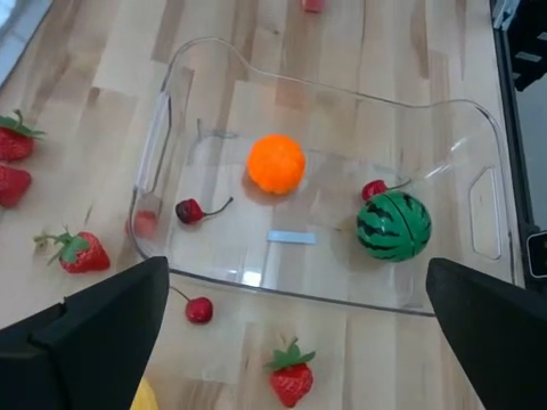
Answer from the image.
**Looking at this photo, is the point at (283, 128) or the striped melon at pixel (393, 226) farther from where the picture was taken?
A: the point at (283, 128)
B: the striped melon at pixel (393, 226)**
A: the point at (283, 128)

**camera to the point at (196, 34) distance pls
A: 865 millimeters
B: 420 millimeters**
B: 420 millimeters

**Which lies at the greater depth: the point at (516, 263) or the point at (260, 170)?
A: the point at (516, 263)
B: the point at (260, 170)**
A: the point at (516, 263)

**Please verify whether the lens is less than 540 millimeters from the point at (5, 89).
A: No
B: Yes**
B: Yes

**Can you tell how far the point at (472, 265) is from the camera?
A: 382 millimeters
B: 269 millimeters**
A: 382 millimeters

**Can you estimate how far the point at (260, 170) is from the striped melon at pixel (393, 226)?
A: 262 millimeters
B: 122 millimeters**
B: 122 millimeters

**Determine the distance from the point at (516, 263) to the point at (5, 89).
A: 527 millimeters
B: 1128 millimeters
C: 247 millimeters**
A: 527 millimeters

